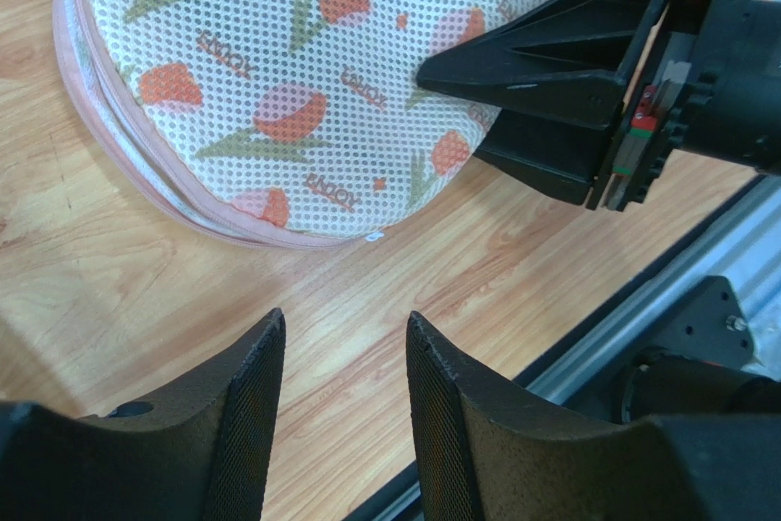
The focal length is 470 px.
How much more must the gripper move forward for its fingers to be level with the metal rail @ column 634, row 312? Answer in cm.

9.2

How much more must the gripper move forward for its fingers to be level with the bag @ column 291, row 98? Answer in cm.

8.7

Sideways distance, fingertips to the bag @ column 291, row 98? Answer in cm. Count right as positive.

-2.2

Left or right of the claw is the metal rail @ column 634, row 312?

right

